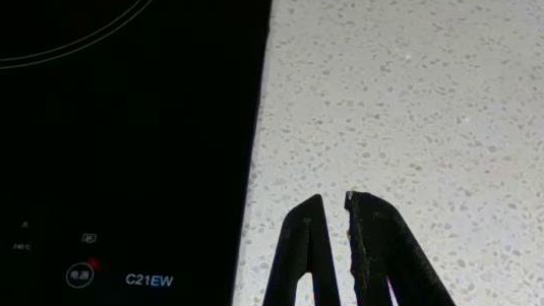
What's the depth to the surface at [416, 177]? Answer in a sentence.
The depth is 31.9cm.
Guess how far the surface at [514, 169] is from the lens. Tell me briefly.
Roughly 31.9cm from the viewpoint.
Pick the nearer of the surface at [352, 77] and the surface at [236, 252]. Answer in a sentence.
The surface at [236, 252] is closest.
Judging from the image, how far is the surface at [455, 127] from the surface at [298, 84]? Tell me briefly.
Roughly 8.5cm in a straight line.
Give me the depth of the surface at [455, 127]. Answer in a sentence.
The camera is 33.5cm from the surface at [455, 127].
